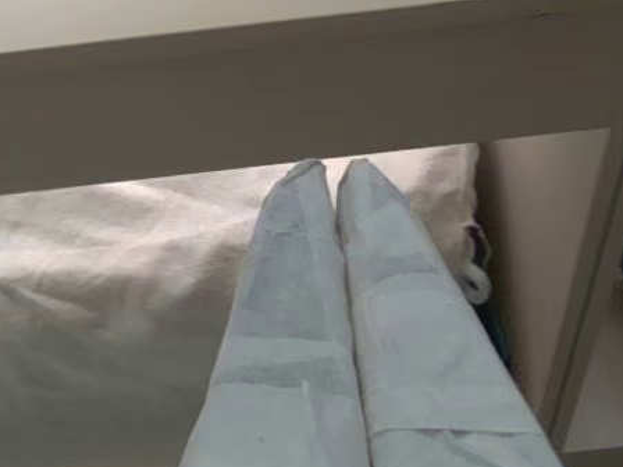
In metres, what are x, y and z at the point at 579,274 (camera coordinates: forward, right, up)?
(0.649, 0.187, -0.029)

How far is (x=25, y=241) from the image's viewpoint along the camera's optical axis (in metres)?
0.78

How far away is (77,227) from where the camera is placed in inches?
30.72

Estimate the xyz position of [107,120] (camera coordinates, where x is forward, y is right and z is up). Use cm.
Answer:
(48.3, -11.1, 6.1)

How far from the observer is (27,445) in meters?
0.81

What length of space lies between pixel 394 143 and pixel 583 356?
0.29 m

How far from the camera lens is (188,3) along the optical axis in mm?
465

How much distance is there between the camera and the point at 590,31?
48.3cm

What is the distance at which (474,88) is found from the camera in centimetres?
49.7

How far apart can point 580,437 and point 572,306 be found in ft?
0.70

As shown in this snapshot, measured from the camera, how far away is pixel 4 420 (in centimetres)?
79.9

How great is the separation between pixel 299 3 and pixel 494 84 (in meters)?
0.12

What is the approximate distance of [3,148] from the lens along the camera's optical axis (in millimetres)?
491

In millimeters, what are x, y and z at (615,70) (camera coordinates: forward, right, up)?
(508, 166, 90)

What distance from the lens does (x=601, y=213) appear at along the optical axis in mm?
600
